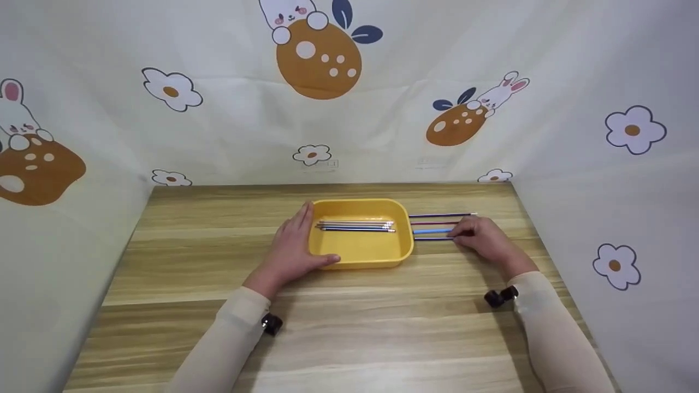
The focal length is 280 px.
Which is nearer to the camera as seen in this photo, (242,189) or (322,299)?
(322,299)

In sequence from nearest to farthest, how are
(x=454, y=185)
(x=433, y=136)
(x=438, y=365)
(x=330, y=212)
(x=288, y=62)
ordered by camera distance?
(x=288, y=62) < (x=438, y=365) < (x=433, y=136) < (x=330, y=212) < (x=454, y=185)

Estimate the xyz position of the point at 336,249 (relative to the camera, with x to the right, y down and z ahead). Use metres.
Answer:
(-0.041, 0.129, 0.672)

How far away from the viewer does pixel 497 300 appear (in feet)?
1.866

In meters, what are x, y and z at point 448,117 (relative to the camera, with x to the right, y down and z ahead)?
(0.197, -0.160, 0.594)

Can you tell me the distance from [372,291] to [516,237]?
15.90 inches

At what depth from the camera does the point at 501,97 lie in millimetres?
564

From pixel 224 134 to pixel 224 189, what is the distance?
0.233m

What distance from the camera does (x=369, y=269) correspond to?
64.5 centimetres

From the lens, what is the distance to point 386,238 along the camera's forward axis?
696mm

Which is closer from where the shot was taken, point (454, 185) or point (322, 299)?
point (322, 299)

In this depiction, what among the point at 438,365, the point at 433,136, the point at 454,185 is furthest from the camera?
the point at 454,185

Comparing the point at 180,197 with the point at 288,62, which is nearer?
the point at 288,62

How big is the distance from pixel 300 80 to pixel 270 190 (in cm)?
39.1

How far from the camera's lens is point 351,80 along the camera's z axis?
458 millimetres

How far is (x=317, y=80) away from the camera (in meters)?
0.458

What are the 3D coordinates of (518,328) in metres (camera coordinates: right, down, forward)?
(0.335, 0.272, 0.580)

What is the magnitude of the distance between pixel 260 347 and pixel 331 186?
16.44 inches

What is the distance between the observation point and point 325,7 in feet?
1.211

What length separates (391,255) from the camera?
66.8 cm

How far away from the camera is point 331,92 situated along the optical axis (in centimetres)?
47.9

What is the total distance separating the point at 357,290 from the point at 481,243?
293 mm

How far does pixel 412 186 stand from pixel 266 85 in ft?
1.588
